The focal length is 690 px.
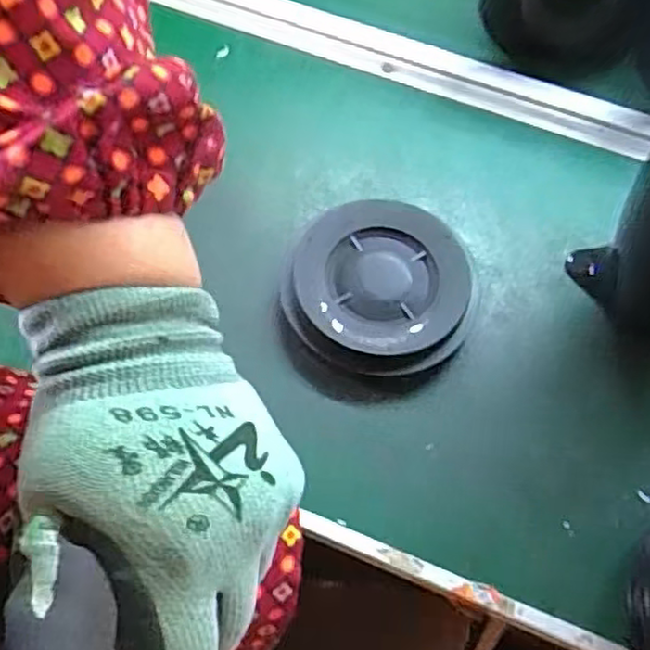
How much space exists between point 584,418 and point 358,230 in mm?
182

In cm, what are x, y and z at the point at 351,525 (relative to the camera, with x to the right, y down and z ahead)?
(1.5, 11.2, 38.5)

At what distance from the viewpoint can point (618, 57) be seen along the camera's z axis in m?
0.528

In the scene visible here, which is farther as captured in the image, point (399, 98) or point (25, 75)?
point (399, 98)

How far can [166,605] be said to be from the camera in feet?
0.598

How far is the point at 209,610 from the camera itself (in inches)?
7.55

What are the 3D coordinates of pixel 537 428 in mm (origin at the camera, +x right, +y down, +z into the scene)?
(128, 63, 418)

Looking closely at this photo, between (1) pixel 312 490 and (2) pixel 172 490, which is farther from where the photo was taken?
(1) pixel 312 490

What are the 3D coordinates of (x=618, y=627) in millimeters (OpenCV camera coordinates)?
(156, 160, 368)

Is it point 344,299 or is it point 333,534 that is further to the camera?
point 344,299

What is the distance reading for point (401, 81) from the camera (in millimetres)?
531

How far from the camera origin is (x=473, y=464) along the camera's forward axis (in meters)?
0.407

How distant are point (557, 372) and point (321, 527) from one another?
0.178 meters

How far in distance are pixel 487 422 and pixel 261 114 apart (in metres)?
0.283

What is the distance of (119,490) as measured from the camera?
7.35 inches

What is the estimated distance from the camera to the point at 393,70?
20.95 inches

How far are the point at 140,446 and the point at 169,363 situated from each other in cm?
3.4

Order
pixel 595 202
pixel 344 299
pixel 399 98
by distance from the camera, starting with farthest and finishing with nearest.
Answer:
pixel 399 98 → pixel 595 202 → pixel 344 299

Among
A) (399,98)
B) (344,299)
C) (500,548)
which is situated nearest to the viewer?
(500,548)

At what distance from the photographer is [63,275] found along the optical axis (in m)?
0.217

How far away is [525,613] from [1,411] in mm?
281

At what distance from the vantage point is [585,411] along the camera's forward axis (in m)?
0.425

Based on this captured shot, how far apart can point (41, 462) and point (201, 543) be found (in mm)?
52
